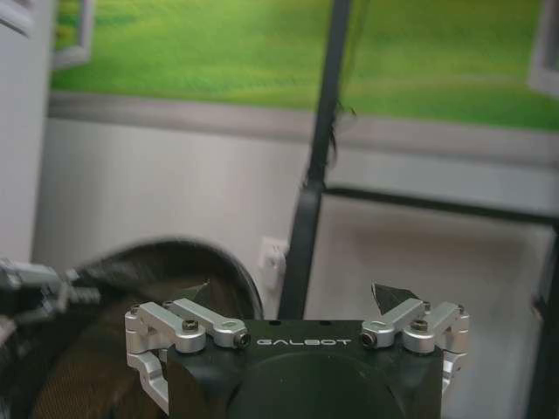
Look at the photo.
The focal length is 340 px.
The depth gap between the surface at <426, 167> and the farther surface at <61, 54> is 0.21 m.
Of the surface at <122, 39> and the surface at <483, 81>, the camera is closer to the surface at <483, 81>.
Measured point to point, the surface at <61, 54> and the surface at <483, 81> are 1.17 m apart.
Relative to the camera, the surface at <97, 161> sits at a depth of 1.01 m.
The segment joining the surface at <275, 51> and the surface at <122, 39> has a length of 0.46 m.
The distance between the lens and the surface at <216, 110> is 0.93 m.
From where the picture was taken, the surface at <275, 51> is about 0.89 m away.
